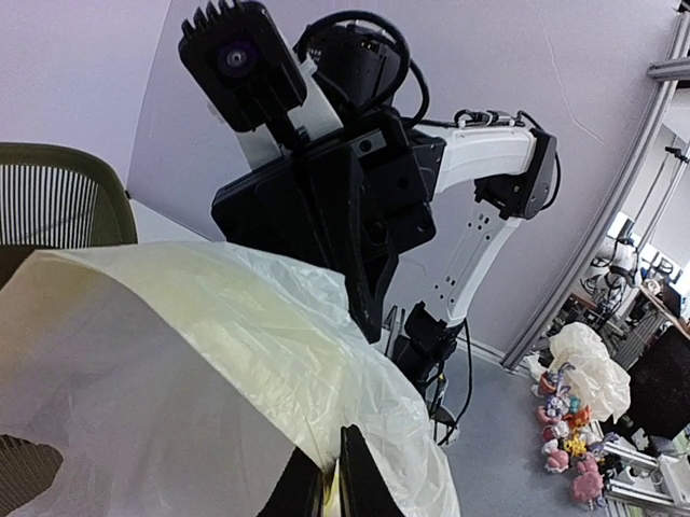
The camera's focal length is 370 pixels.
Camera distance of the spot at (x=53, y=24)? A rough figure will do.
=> 16 inches
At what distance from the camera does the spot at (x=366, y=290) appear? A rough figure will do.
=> 5 inches
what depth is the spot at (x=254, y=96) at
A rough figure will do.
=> 5 inches
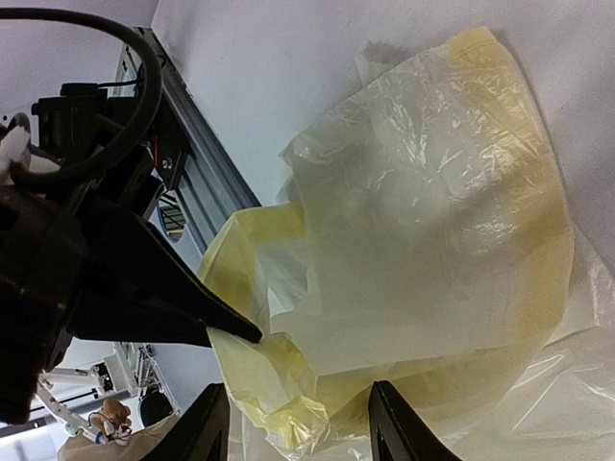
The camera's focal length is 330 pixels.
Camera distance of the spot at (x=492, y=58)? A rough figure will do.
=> 5 inches
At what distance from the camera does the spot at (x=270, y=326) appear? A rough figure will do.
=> 6 inches
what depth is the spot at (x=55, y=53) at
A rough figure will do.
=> 14 inches
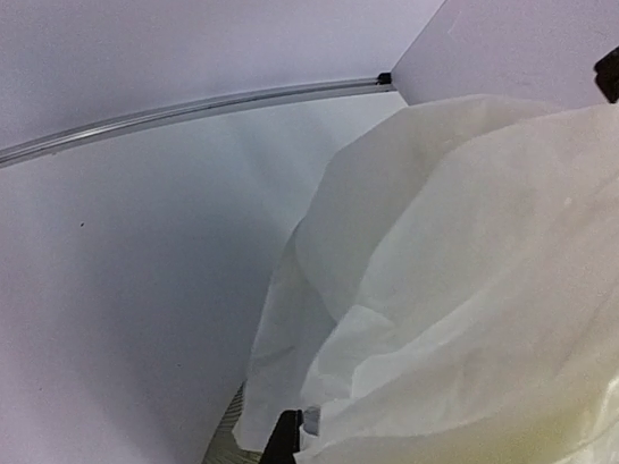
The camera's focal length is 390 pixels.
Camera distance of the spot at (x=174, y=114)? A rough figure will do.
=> 20 inches
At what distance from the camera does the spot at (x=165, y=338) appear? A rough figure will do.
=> 14 inches
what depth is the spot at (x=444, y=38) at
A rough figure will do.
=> 25 inches
